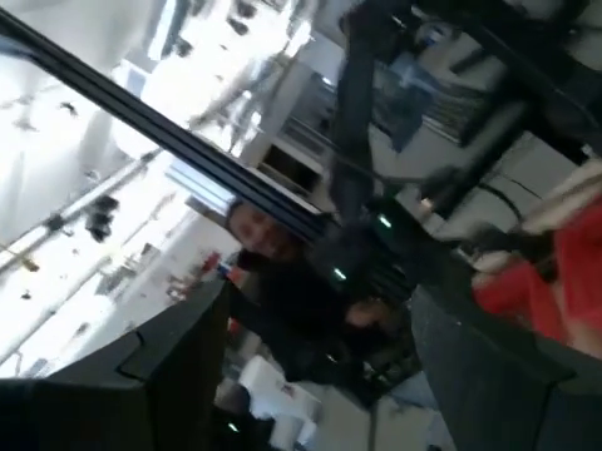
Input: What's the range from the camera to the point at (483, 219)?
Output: Roughly 87.8 centimeters.
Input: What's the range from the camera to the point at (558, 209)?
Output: Roughly 65.5 centimeters.
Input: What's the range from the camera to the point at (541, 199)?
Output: Roughly 71.1 centimeters.
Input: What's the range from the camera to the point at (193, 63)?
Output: Roughly 387.0 centimeters.
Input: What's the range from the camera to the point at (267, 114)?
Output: Roughly 433.4 centimeters.
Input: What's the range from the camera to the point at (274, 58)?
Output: Roughly 428.5 centimeters.
